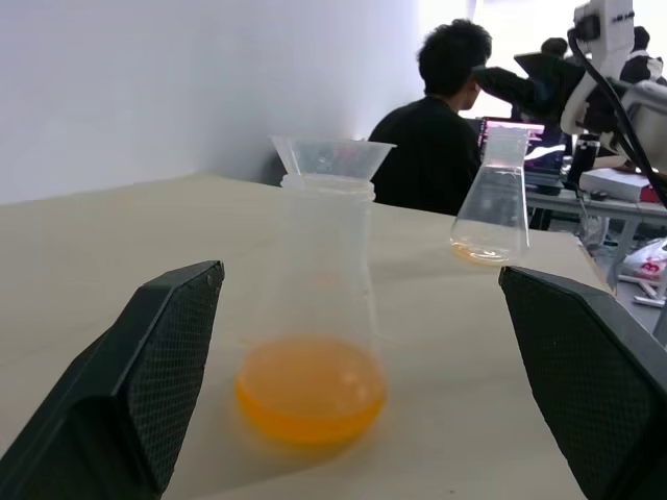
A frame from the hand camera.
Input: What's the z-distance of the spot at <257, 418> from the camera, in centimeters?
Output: 22.6 centimeters
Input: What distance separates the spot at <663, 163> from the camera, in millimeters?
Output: 310 millimeters
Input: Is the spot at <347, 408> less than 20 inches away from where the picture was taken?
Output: yes
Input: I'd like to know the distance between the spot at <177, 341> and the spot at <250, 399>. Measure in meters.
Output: 0.174 meters
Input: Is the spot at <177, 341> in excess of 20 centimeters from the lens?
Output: no
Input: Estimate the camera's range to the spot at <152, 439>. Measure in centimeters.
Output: 6.4 centimeters
